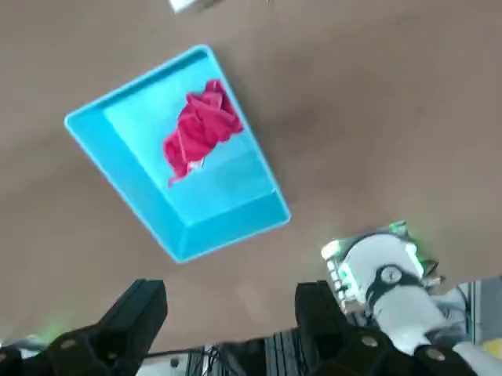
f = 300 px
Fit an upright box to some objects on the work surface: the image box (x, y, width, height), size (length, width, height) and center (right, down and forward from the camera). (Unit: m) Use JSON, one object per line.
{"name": "blue plastic tray", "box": [65, 45, 225, 217], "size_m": [0.322, 0.240, 0.092], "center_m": [-0.109, -0.045, 0.544]}

